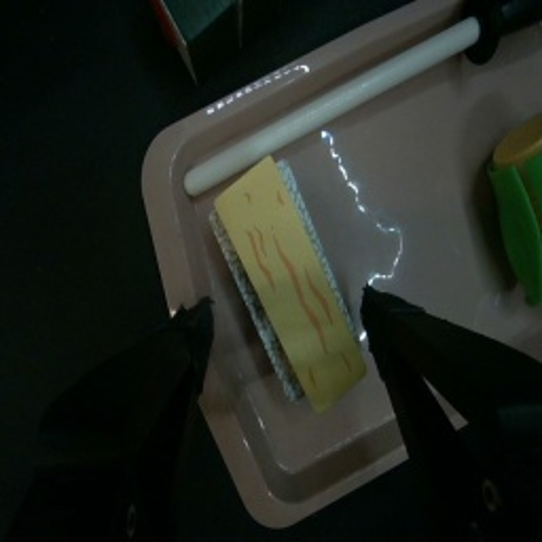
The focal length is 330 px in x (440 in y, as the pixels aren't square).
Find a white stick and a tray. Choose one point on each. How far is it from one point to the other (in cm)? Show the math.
White stick: at (339, 100), depth ≈ 14.2 cm
Tray: at (181, 159), depth ≈ 14.0 cm
Gap across the image ≈ 7.0 cm
Depth gap = 14.2 − 14.0 = 0.2 cm
Total distance = √(gap across the image² + depth gap²) = √(7.0² + 0.2²) = 7.0 cm
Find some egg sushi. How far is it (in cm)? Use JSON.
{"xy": [293, 288], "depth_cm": 12.4}
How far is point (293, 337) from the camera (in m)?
0.125
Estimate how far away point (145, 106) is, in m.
0.146
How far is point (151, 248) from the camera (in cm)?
14.8
